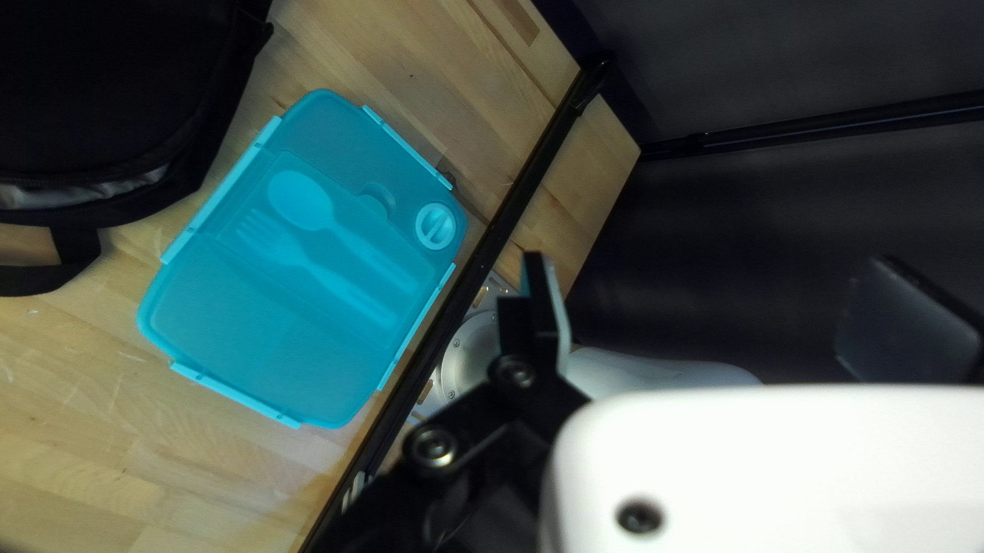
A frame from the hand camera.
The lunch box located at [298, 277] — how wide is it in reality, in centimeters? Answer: Something like 24 cm.
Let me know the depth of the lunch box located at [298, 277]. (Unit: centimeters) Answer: 40 cm from the camera.
